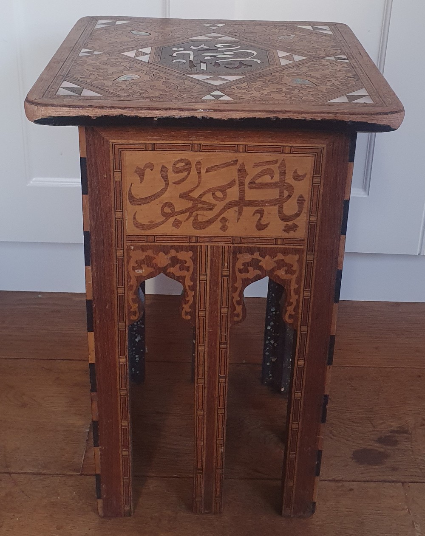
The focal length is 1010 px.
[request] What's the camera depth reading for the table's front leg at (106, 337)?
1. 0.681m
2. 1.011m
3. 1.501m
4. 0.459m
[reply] 2. 1.011m
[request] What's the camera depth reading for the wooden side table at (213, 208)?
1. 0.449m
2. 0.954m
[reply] 2. 0.954m
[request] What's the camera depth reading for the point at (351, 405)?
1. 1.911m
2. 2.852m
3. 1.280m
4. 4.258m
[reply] 3. 1.280m
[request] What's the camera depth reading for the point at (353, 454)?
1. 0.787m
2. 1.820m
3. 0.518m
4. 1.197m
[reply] 4. 1.197m
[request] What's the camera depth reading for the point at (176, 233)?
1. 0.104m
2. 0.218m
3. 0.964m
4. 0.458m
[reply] 3. 0.964m
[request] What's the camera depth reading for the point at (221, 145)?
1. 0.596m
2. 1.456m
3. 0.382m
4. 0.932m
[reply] 4. 0.932m
